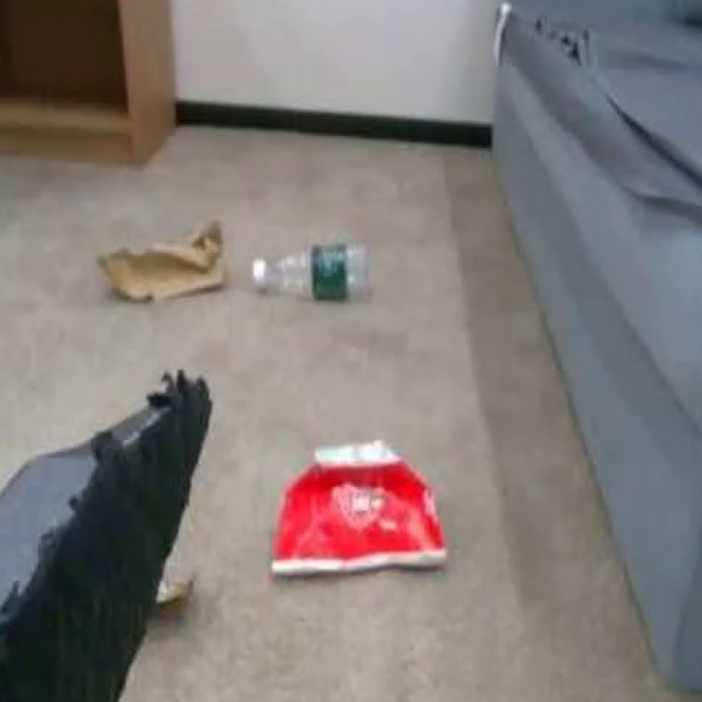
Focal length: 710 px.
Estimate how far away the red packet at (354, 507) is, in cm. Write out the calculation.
True span ≈ 15.0 cm
Edge pixels: (280, 512), (434, 503)
Apparent span = √((434 - 280)² + (512 - 503)²) = 154 px
Distance = focal length · true span / apparent span = 710 · 15.0 / 154 = 69.2 cm
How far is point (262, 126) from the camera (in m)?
1.854
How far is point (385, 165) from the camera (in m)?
1.710
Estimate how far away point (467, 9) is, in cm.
176.9
